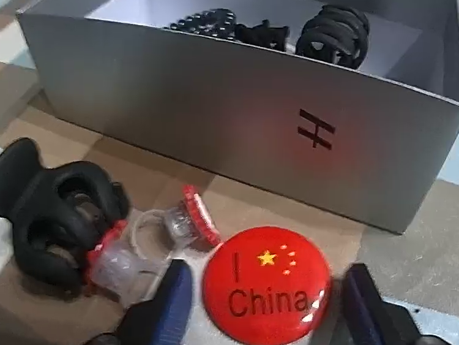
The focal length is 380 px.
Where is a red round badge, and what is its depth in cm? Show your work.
Pixel: (268, 280)
Opposite edges: (204, 274), (328, 299)
Apparent span = √((328 - 204)² + (299 - 274)²) = 126 px
Real span ≈ 4.2 cm
Depth = focal length · real span / apparent span = 380 · 4.2 / 126 = 12.7 cm
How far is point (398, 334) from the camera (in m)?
0.081
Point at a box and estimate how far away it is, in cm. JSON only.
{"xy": [360, 144], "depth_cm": 11.4}
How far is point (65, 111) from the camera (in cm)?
17.0
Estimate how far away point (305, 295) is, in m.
0.116
